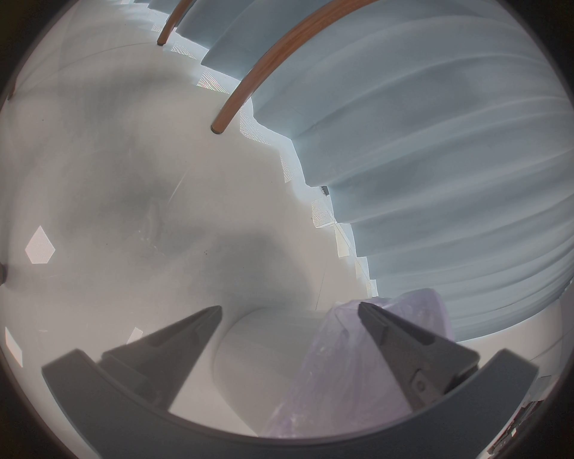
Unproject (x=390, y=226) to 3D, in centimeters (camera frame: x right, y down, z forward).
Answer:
(36.4, -1.1, 48.3)

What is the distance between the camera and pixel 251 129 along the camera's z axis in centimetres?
33.0

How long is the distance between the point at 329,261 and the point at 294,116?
41.8 cm

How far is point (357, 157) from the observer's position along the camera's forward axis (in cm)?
31.3

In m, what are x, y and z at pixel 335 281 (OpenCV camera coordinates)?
(0.156, 0.167, 0.470)

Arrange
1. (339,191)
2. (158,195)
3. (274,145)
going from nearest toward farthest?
1. (158,195)
2. (274,145)
3. (339,191)

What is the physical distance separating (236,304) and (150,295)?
0.121 metres

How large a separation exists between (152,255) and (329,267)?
43.3 centimetres

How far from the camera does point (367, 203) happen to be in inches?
16.18

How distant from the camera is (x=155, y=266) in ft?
0.487

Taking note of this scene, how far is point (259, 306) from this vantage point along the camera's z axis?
247mm

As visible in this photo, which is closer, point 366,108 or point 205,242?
point 205,242

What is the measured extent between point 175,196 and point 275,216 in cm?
19.8

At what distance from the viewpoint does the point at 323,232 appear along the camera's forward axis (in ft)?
1.558

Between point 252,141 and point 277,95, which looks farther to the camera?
point 252,141

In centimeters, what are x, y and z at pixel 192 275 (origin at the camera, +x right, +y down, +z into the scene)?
(-12.5, 6.1, 18.1)

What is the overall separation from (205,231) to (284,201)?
0.205 metres

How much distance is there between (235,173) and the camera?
0.274 metres

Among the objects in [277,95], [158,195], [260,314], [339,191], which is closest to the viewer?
[158,195]

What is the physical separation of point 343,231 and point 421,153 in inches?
15.18

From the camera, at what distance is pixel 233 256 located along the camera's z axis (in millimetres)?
236

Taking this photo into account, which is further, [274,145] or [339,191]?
[339,191]

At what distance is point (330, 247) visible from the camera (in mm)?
491
